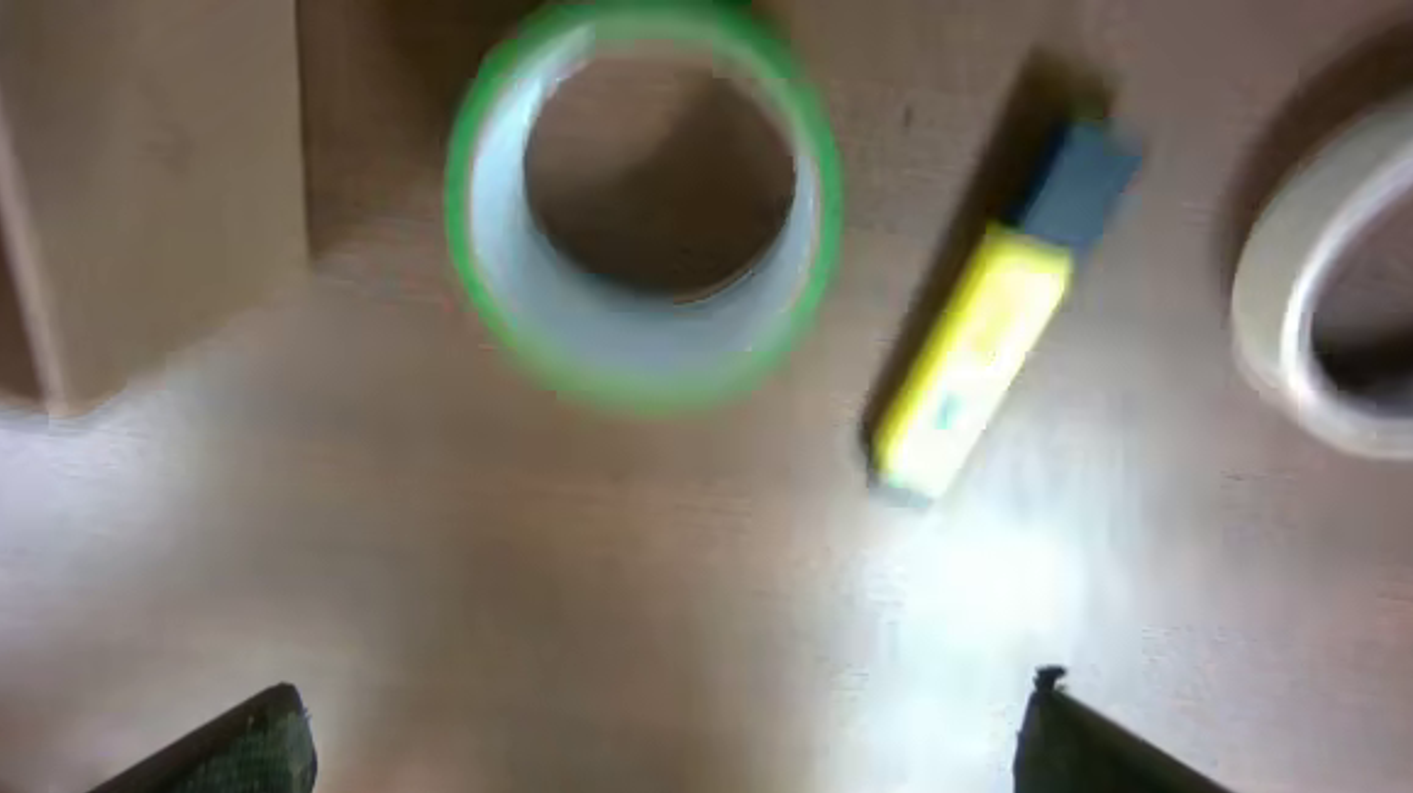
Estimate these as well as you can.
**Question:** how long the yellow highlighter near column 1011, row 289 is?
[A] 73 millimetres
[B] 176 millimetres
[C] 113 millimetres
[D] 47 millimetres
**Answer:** [C]

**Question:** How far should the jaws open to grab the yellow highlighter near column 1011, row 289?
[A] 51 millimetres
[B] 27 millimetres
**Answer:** [B]

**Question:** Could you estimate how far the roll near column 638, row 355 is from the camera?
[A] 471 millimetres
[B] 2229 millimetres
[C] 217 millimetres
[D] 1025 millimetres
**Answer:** [C]

